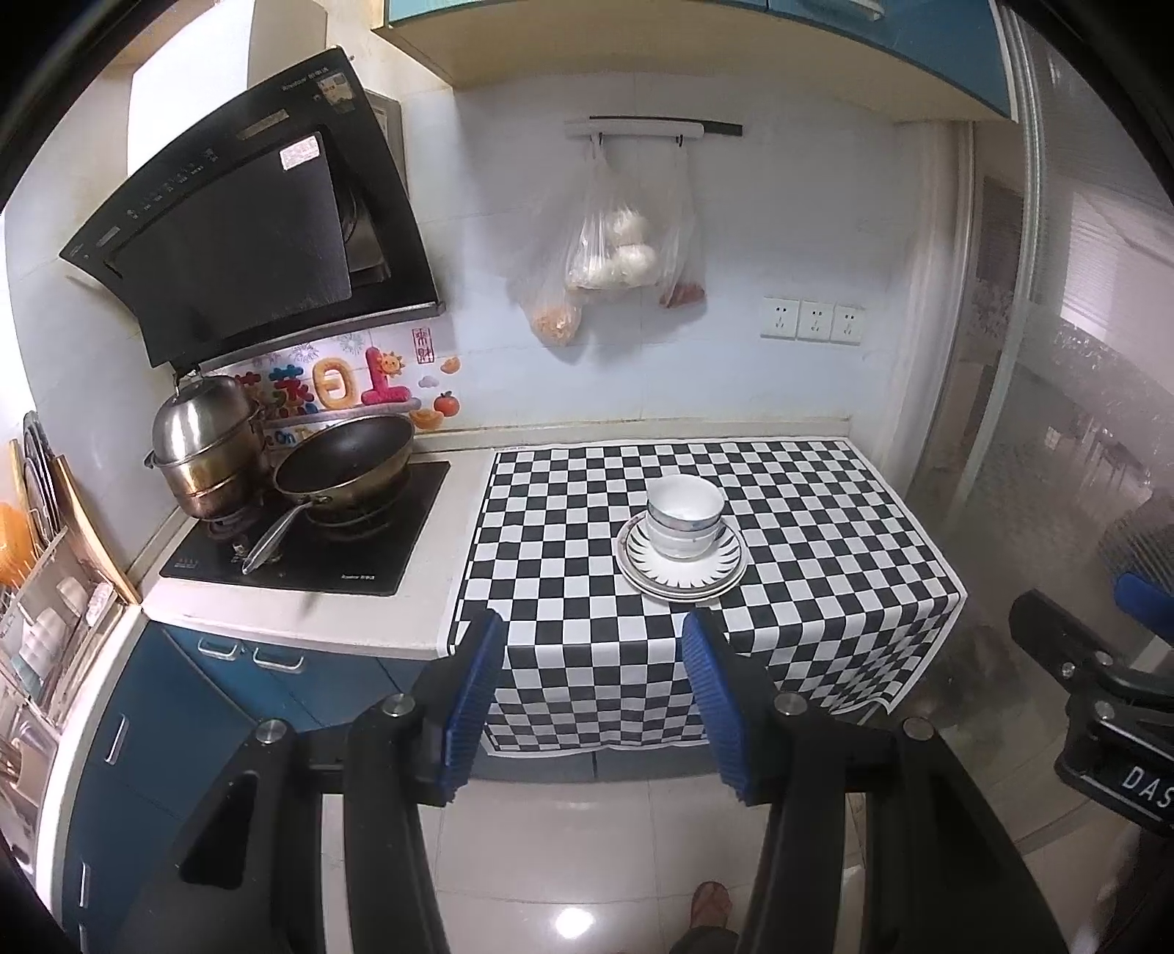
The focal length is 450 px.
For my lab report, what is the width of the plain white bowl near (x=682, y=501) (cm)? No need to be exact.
11 centimeters
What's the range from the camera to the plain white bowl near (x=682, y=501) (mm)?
611 millimeters
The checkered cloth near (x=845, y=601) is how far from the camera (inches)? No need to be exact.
23 inches
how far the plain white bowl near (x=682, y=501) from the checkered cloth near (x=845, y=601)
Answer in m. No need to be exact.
0.30 meters
